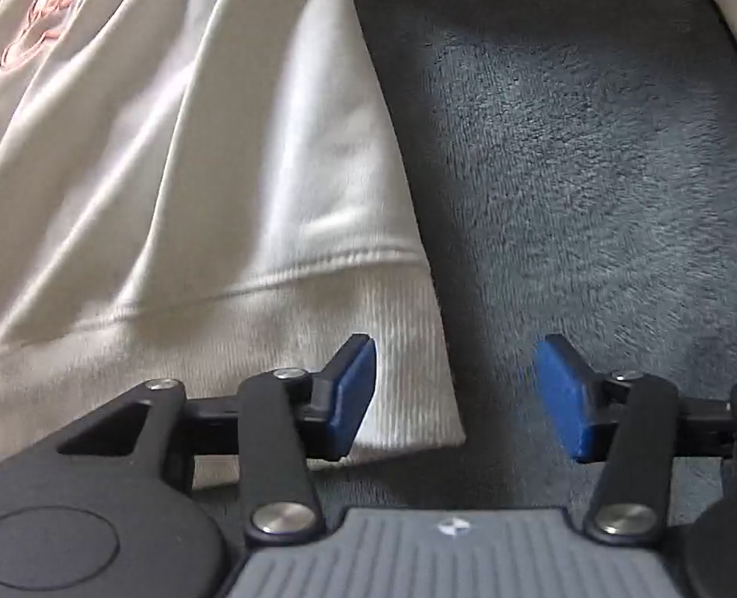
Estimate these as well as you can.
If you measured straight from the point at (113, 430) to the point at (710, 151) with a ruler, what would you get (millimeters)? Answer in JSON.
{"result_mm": 186}
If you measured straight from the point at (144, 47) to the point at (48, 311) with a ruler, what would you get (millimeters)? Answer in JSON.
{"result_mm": 124}
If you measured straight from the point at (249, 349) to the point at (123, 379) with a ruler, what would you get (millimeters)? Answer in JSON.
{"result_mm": 58}
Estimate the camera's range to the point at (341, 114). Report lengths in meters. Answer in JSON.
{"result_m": 0.199}
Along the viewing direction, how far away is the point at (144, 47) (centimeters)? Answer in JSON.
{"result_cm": 23.5}
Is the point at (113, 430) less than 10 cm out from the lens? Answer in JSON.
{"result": true}
